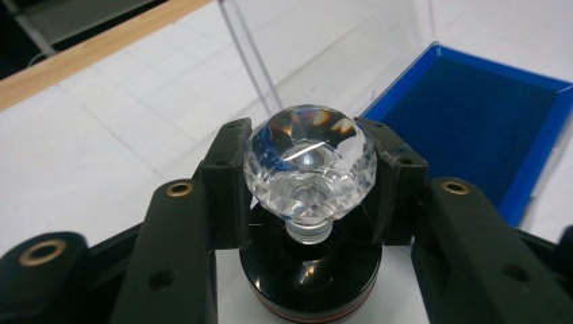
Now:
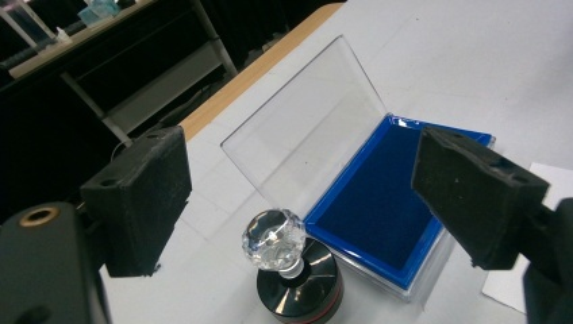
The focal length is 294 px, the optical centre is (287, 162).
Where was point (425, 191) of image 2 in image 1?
on the gripper
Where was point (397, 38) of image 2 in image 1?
out of view
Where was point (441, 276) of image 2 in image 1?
hidden
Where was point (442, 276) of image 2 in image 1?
hidden
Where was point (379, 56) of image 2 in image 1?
out of view
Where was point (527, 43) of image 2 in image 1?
out of view
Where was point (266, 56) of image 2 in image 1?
out of view
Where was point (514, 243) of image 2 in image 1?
on the gripper
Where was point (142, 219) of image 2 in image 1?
on the gripper
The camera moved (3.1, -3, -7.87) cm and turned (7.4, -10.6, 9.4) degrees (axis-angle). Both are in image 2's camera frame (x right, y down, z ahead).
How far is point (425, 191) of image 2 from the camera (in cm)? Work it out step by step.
In image 1: it moves with the camera, so can't triangulate
Estimated depth ≈ 10.0 cm
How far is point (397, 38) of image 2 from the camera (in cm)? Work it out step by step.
In image 1: out of view, so can't triangulate
Estimated depth ≈ 38.5 cm
